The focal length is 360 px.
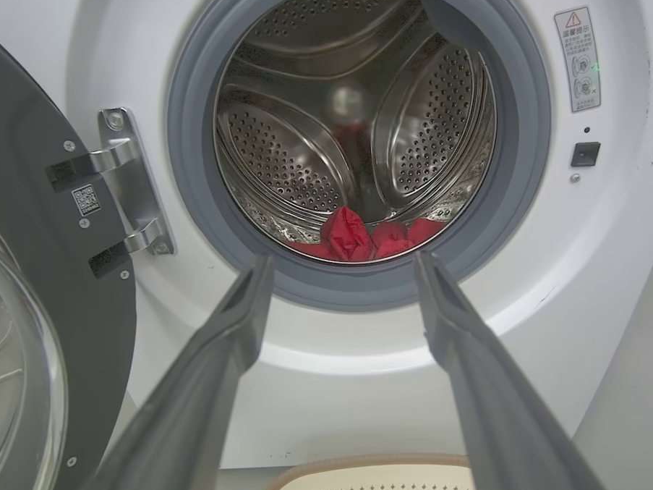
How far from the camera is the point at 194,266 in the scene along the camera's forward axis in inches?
15.38

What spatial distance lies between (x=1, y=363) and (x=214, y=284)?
7.26 inches

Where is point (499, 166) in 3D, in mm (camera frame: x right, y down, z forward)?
(179, -81, 359)

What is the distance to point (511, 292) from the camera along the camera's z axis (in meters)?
0.394

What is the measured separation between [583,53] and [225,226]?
353 mm

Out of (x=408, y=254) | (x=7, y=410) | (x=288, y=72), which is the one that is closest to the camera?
(x=7, y=410)

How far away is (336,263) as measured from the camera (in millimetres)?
485

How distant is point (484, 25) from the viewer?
0.265 m

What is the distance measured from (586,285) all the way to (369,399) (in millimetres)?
290

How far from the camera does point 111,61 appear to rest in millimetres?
293

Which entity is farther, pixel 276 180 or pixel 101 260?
pixel 276 180

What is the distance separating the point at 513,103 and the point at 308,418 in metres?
0.446

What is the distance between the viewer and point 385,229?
0.561 m

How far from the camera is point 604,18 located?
10.05 inches

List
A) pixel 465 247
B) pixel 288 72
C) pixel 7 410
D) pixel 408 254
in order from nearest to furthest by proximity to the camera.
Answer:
pixel 7 410
pixel 465 247
pixel 408 254
pixel 288 72

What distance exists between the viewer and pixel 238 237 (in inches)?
14.85

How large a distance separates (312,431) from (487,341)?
1.630 ft

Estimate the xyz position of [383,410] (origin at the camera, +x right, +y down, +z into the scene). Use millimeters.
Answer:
(76, 222, 474)

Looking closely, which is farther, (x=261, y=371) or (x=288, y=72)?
(x=288, y=72)

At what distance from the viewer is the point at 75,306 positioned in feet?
0.935

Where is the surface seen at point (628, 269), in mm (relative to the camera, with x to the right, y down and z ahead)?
(318, 26, 350)

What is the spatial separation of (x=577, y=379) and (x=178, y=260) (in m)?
0.512

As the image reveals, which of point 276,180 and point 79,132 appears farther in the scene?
point 276,180
